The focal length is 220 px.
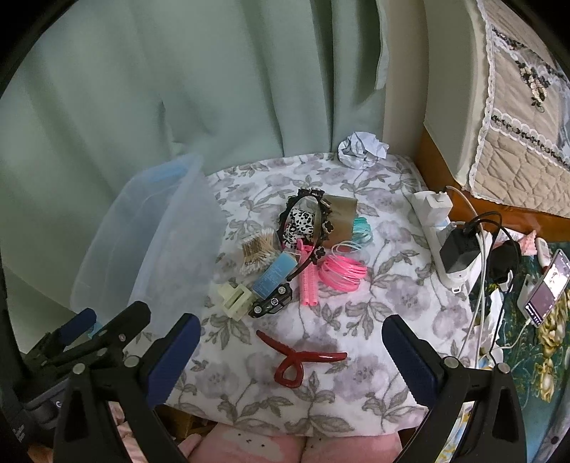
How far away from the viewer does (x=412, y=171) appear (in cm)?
41.4

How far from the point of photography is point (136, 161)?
0.406 m

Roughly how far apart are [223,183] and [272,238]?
0.256 m

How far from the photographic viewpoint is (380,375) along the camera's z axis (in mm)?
233

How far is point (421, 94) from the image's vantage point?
0.969 ft

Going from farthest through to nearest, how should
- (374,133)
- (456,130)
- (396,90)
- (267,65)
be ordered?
(374,133) > (396,90) > (267,65) > (456,130)

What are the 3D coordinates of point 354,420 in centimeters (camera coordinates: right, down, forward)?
(8.2, 21.7, 20.7)

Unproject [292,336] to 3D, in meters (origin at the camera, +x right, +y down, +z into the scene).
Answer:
(0.004, 0.121, 0.291)

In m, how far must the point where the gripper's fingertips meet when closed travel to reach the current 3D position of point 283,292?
0.172

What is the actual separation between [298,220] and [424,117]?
1.217 feet

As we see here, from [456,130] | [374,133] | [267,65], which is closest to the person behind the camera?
[456,130]

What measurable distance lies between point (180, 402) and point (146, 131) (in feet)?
1.867

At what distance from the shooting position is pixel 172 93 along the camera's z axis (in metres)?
0.320

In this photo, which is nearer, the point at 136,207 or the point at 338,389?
the point at 338,389

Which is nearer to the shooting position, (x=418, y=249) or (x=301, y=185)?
(x=418, y=249)

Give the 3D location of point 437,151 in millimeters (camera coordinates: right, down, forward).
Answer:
(283, -190, 314)

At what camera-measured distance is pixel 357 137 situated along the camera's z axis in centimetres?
39.3

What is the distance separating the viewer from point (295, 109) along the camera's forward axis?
1.216 ft

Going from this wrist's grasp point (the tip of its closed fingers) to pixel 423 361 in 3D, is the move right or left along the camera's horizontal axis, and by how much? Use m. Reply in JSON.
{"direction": "right", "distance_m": 0.051}

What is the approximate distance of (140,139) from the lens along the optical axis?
0.378m

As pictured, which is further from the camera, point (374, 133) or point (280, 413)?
point (374, 133)

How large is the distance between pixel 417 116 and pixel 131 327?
56.3 cm

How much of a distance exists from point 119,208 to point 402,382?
0.559 m

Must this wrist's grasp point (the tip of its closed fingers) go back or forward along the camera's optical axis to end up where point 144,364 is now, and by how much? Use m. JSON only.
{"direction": "back", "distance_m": 0.069}

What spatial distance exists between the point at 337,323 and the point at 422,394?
232mm

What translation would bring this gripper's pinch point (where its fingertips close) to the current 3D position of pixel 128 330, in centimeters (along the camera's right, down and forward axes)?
(-10.2, 1.3, -2.8)

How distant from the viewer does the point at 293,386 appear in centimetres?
24.1
